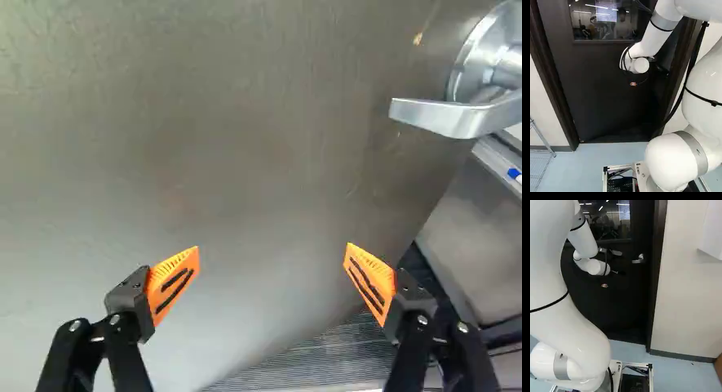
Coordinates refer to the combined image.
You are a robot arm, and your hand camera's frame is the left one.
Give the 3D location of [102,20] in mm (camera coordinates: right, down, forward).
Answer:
(-67, -75, 75)

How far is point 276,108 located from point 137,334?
0.511 feet

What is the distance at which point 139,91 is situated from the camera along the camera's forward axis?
0.095 metres

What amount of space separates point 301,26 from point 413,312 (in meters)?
0.169

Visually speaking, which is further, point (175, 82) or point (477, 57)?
point (477, 57)

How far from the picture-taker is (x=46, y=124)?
0.295 feet

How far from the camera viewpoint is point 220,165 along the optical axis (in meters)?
0.137

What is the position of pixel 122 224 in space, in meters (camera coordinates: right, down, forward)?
(-0.106, 0.015, 0.141)

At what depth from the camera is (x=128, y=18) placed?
77 mm

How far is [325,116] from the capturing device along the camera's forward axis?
0.140 metres

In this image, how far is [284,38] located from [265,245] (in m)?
0.179

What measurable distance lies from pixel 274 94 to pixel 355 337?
103.1 centimetres

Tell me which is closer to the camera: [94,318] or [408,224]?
[94,318]

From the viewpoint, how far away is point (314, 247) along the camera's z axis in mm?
260

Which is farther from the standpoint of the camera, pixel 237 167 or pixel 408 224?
pixel 408 224

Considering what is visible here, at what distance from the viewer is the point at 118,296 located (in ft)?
0.329

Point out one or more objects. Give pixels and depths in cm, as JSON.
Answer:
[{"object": "round plate", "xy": [467, 62], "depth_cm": 14.0}, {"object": "handle", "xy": [453, 117], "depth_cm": 11.9}]

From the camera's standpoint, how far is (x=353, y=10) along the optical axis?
0.104 meters
